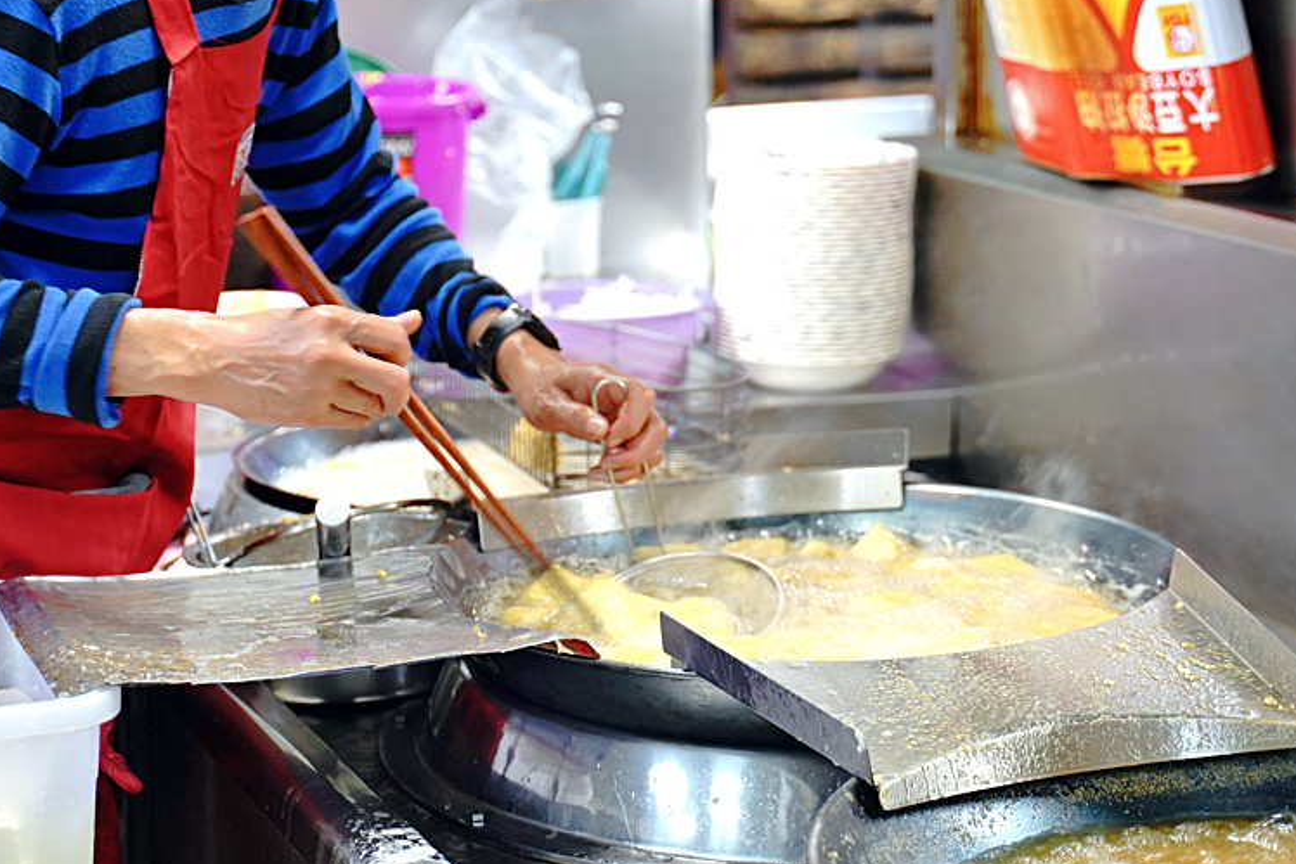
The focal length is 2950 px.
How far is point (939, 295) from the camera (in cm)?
312.2
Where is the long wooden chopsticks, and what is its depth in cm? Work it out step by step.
Position in the image: (414, 411)
Opposite edges: (252, 212), (543, 568)
Apparent span = sqrt((543 - 252)**2 + (568 - 212)**2) = 460 px
Real span ~ 38.8 cm
Depth = focal length * real span / apparent span = 2950 * 38.8 / 460 = 248.8 cm
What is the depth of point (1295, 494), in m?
2.589
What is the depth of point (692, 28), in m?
4.054
